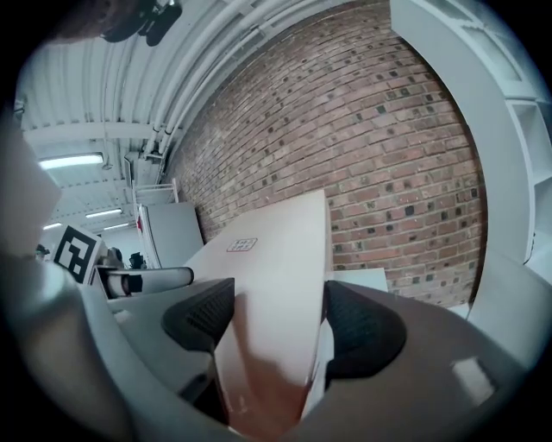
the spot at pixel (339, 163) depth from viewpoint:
55 centimetres.
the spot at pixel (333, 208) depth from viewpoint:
60 centimetres.
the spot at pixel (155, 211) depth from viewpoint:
94 centimetres.
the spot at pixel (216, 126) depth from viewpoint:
100 centimetres.
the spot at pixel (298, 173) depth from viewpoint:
67 centimetres.
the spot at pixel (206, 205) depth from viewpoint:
124 centimetres.
